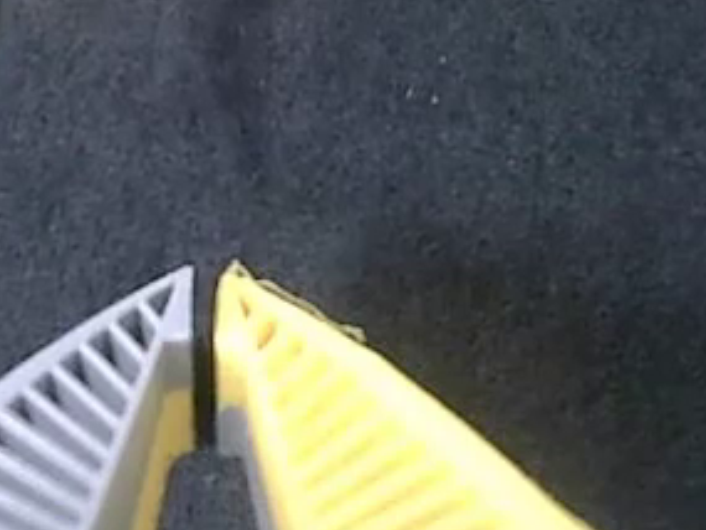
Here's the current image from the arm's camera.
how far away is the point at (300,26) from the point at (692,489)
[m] They're about 0.078 m apart.
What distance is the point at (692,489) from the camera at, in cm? Estimated at 14.4 cm.
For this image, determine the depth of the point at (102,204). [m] Its depth is about 0.158 m.
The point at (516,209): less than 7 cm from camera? Nope
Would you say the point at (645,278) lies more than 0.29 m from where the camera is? Nope
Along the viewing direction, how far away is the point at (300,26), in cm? The camera is 15.6 cm from the point at (300,26).
